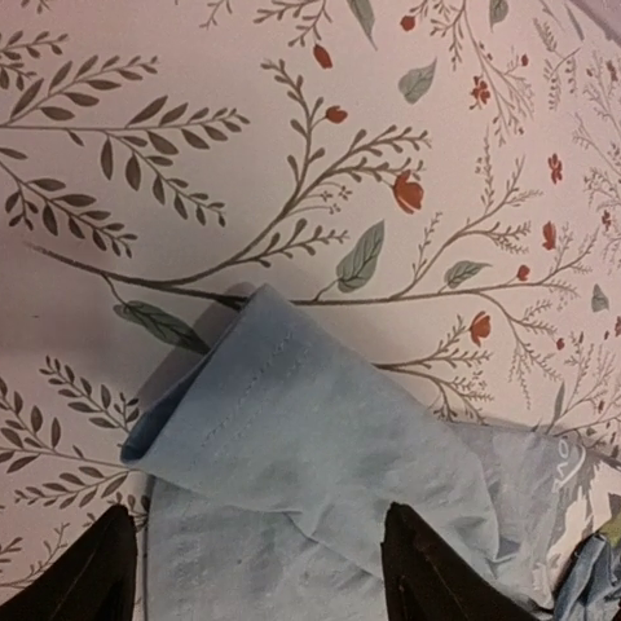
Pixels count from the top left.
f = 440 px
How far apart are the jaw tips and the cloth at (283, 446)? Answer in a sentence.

That's about 40mm.

